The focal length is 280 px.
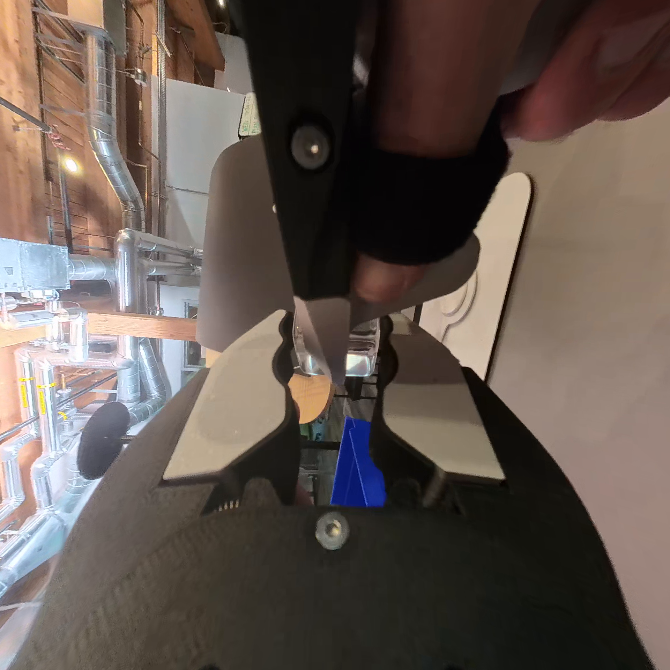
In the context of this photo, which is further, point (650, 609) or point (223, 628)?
point (650, 609)

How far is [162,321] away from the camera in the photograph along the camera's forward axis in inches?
98.97

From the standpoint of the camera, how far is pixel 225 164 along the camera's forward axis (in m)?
0.400

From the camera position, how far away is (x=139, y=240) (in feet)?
8.887

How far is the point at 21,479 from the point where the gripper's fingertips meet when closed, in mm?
3649

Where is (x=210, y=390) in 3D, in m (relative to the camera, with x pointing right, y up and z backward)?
(-0.036, -0.016, -0.082)

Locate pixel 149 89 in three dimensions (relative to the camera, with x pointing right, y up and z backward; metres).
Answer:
(-2.343, 3.107, -3.557)

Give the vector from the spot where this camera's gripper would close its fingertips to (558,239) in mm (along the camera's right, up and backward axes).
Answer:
(173, 63, -75)

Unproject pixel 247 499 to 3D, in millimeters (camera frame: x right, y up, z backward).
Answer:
(-18, -33, -57)

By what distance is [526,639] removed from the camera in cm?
3.8

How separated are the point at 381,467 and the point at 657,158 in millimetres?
236

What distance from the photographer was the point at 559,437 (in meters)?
0.203

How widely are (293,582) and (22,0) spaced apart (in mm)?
3898

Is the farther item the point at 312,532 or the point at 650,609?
the point at 650,609

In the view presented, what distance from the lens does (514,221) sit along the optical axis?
25.9 centimetres

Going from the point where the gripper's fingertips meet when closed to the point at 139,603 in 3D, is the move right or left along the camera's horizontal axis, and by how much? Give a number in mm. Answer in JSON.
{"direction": "left", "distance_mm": 29}

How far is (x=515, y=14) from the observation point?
0.127ft

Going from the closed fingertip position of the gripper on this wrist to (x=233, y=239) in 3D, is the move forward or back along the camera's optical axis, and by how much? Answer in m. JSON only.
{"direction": "forward", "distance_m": 0.239}

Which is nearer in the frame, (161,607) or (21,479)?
(161,607)

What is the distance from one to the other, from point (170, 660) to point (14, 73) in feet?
12.108

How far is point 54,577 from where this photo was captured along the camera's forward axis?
0.047 meters

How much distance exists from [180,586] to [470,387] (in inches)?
3.11

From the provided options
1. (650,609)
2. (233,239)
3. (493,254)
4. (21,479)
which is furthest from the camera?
(21,479)

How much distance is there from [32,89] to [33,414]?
8.545 ft

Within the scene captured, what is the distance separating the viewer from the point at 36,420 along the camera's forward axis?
95.32 inches

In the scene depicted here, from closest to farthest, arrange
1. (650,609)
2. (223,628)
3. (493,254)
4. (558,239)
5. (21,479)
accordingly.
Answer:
(223,628)
(650,609)
(558,239)
(493,254)
(21,479)

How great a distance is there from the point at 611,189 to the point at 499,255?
9.5 cm
